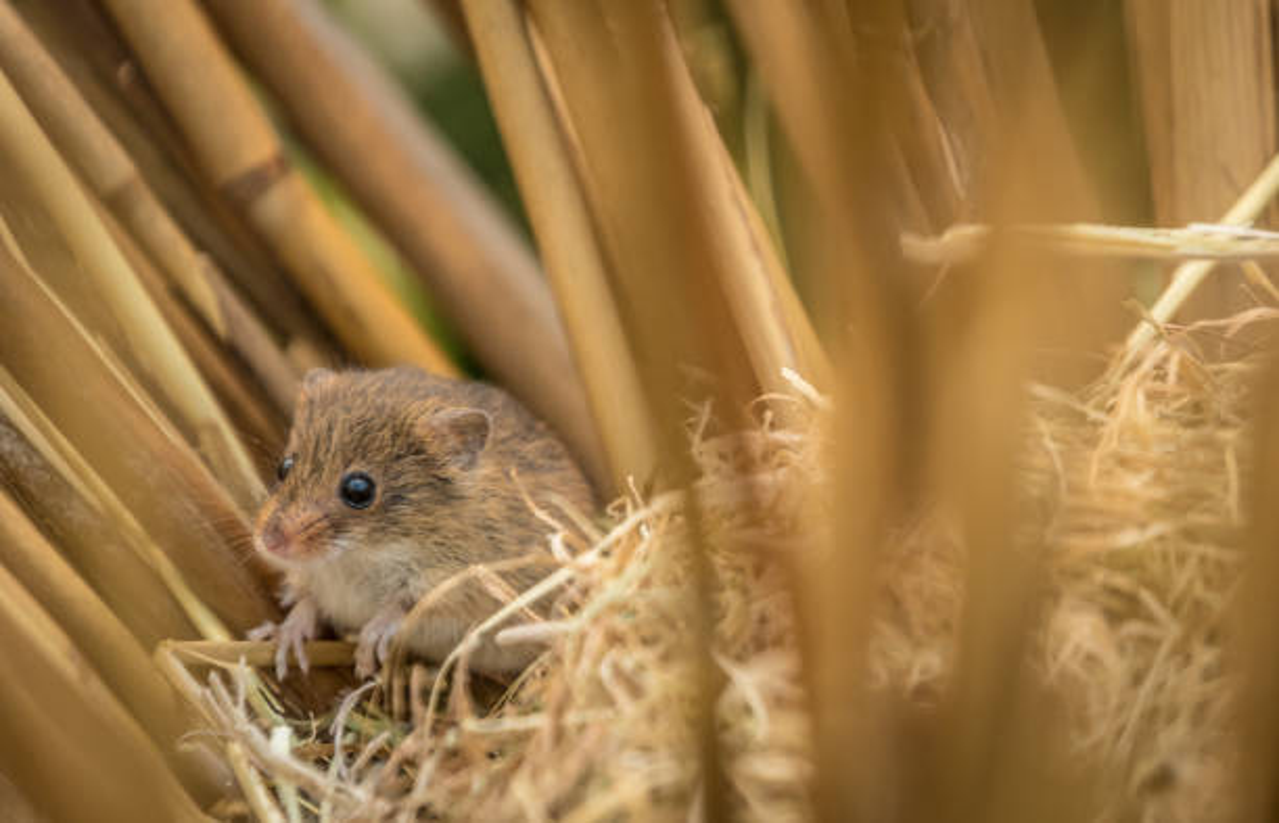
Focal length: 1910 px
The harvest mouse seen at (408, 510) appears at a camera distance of 19.8 cm.
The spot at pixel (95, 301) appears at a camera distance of 17.7 cm.
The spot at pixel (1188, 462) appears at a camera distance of 15.3 cm.
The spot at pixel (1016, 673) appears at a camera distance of 12.1 cm.
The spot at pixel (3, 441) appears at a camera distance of 16.0 cm.
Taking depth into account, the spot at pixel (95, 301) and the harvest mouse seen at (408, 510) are 3.9 cm apart.
